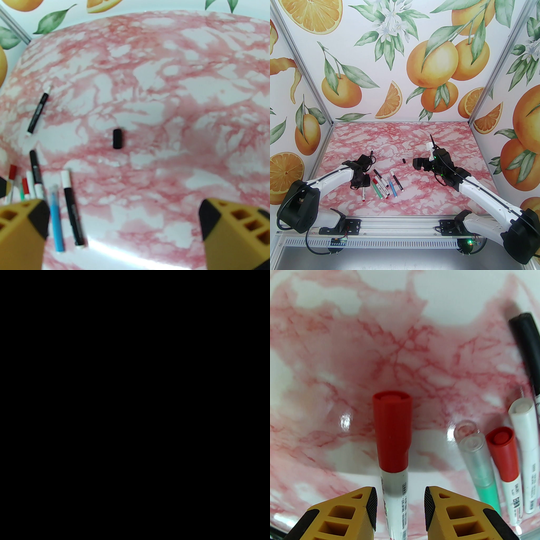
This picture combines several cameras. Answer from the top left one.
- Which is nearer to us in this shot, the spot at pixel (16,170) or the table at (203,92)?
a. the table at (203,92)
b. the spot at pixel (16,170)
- a
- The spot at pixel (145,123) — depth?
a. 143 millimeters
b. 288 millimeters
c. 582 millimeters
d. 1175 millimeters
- b
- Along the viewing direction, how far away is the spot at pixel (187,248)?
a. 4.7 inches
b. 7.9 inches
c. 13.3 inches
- b
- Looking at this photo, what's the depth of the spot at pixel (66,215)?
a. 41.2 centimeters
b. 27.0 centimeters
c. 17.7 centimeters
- b
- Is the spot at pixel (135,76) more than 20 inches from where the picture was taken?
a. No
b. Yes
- a
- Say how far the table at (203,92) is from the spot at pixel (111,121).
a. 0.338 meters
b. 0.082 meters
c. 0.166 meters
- c
